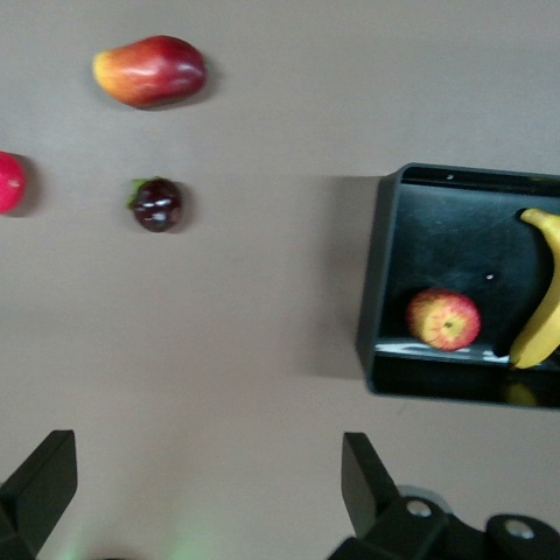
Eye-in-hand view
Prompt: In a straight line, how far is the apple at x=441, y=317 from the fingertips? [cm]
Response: 40.5

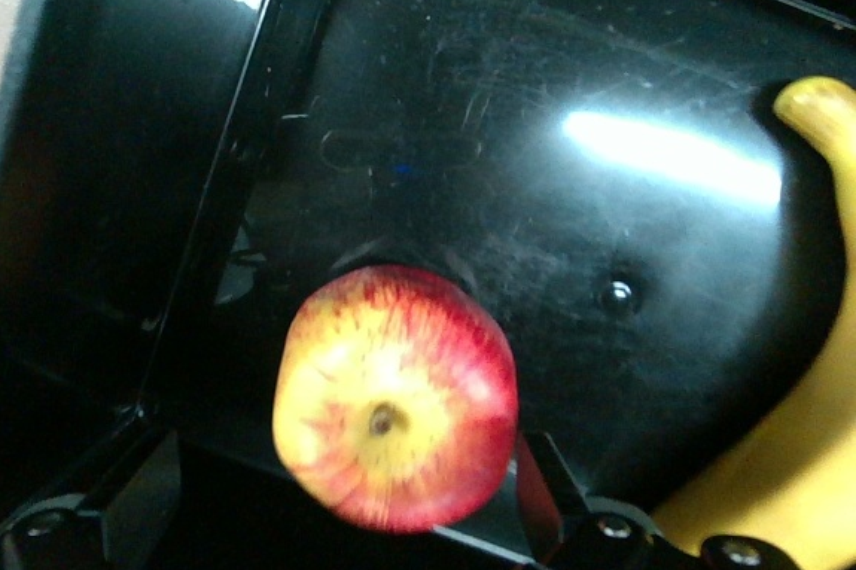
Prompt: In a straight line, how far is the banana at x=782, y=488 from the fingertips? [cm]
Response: 13.4

